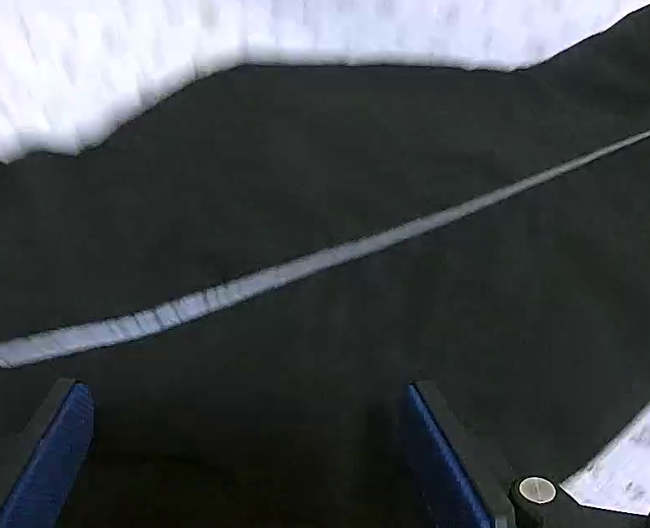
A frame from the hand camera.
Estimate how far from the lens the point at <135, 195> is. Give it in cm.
Roughly 20.8 cm.
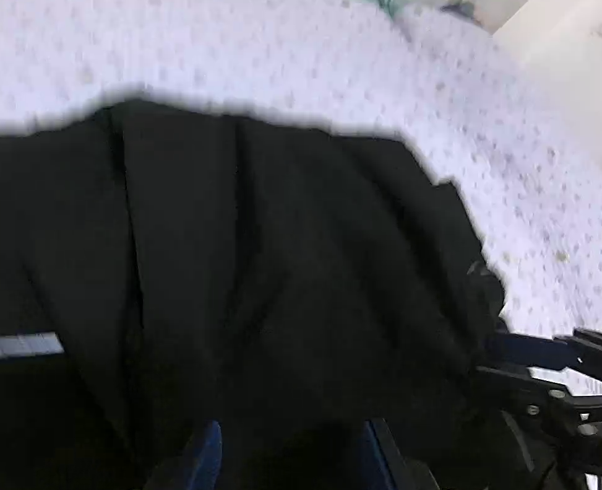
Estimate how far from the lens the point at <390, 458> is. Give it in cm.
Roughly 8.4 cm.
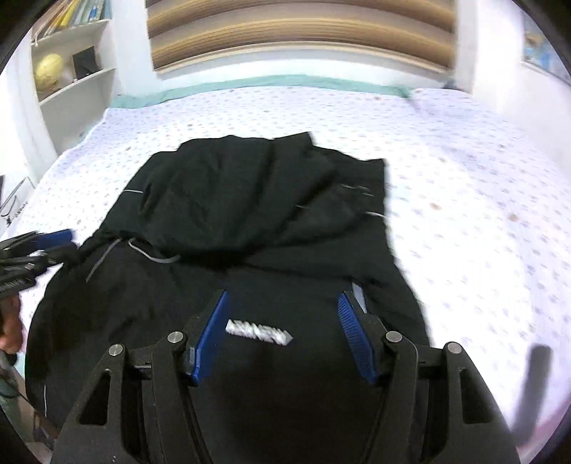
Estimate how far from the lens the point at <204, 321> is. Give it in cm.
Roughly 8.6 cm.
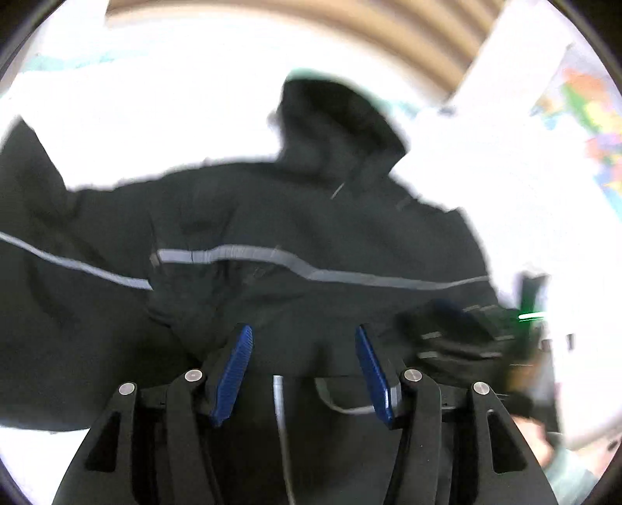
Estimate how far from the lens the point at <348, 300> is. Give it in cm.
Roughly 20.9 cm.
